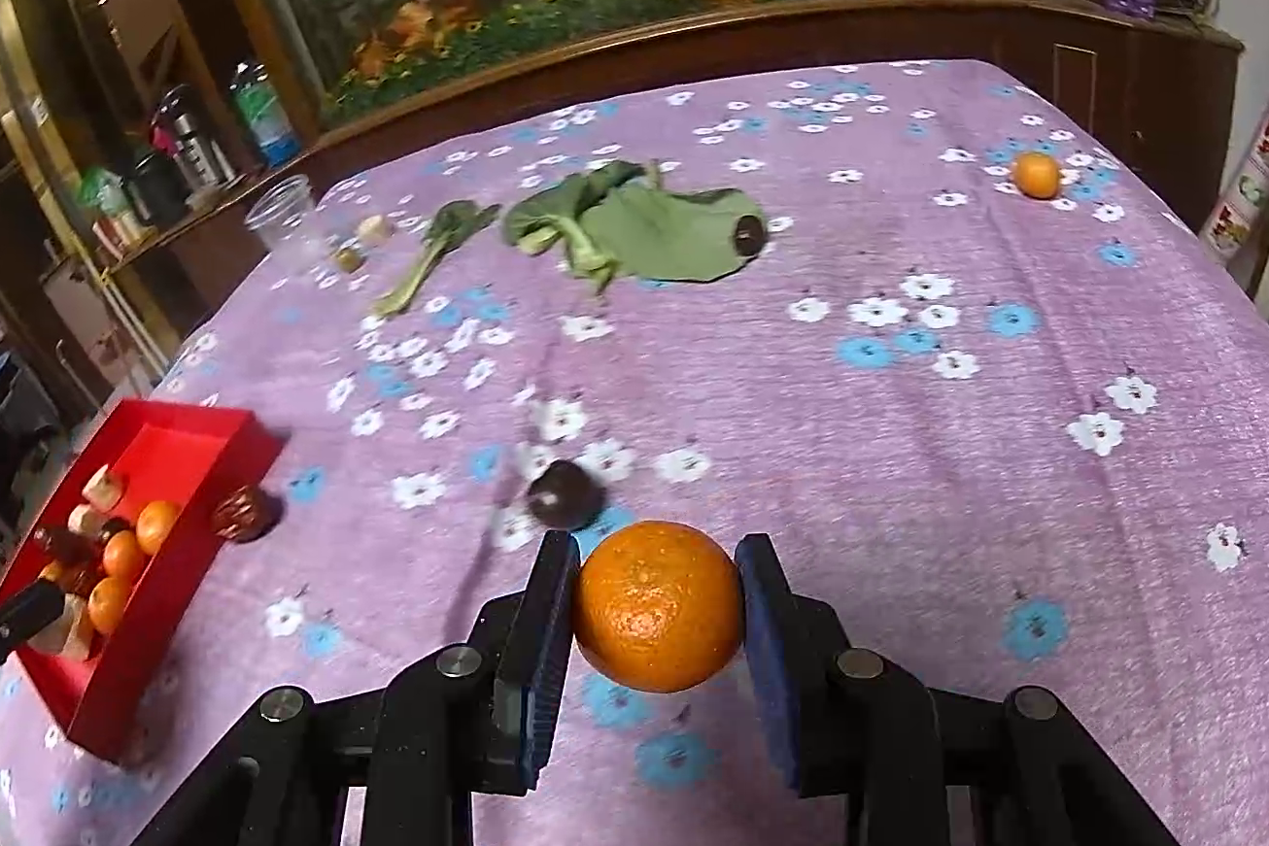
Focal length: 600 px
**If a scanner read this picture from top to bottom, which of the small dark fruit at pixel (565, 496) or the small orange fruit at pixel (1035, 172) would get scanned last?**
The small dark fruit

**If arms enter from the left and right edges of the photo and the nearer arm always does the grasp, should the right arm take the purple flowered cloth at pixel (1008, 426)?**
Yes

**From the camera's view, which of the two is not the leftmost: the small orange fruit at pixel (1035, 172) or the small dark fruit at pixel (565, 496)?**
The small orange fruit

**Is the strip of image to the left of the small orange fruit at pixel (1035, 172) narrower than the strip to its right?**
No

